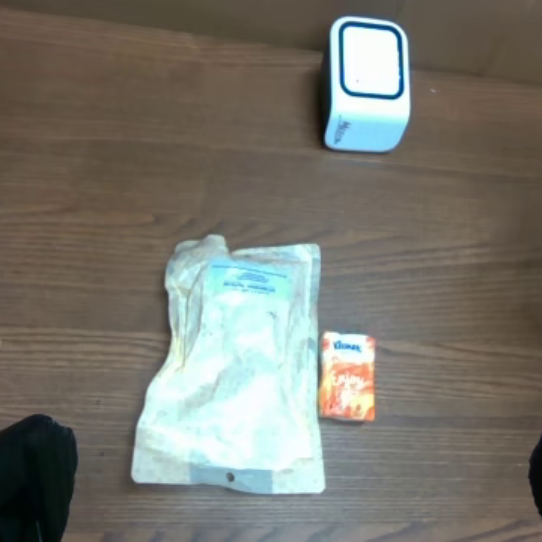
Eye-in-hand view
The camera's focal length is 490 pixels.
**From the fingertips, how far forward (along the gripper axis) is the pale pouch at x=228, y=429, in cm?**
23.3 centimeters more.

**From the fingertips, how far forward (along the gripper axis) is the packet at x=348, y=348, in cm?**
29.7 centimeters more.

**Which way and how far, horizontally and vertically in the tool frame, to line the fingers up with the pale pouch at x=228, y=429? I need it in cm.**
It's 5.8 centimeters left and 22.1 centimeters down.

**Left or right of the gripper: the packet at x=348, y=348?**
Hmm, right.

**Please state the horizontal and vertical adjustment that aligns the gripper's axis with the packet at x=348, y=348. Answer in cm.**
Move the gripper 4.5 centimeters right and 18.5 centimeters down.

